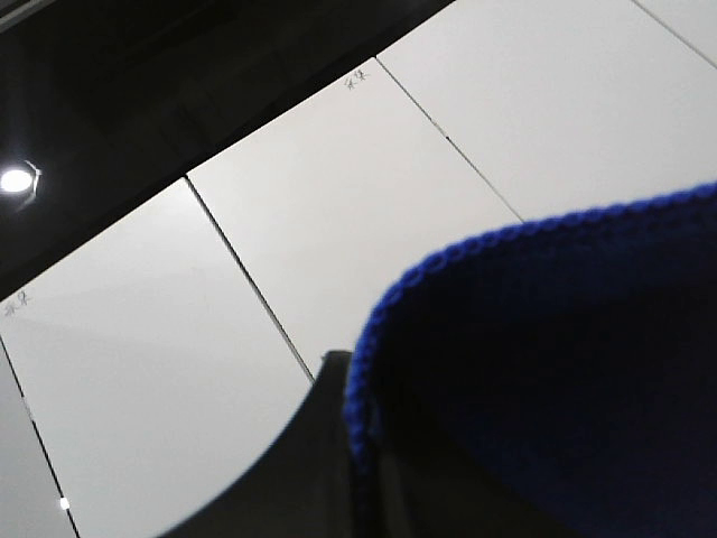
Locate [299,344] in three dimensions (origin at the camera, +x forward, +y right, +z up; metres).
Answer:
(0.527, -0.054, -0.095)

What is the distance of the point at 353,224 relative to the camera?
568 millimetres

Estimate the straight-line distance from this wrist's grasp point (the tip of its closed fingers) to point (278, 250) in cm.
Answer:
45.7

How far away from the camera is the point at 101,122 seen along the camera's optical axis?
170.0cm

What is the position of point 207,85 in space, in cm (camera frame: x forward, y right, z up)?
(174.0, -46.4, 49.8)

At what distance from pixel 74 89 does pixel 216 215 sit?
138.2cm

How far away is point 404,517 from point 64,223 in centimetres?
180.2

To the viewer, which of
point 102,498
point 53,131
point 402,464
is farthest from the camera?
point 53,131

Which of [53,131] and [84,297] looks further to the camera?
[53,131]

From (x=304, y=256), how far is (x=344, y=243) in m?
0.043

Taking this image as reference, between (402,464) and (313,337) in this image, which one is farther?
(313,337)

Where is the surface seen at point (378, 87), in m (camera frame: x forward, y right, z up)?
(0.633, 0.025, 0.179)

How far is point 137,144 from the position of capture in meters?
1.701

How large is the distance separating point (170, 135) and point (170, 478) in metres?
1.391

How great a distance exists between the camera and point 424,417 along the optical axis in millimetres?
88

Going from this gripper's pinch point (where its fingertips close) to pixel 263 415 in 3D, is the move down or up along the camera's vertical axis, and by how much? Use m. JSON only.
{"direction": "down", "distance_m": 0.124}

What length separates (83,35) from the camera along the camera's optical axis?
1.705 meters

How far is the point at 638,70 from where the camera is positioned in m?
0.590

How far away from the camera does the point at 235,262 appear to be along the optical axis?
0.572m

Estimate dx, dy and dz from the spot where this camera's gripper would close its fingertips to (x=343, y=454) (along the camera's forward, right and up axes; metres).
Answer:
(-0.043, -0.002, 0.002)

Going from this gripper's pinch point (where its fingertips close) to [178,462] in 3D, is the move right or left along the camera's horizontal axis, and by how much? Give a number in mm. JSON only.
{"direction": "left", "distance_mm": 160}

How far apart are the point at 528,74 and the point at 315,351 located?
376 millimetres

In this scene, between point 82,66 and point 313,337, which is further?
point 82,66

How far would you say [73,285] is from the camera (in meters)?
0.592

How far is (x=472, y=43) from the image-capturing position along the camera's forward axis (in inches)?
25.14

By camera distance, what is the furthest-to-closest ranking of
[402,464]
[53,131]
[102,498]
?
[53,131]
[102,498]
[402,464]
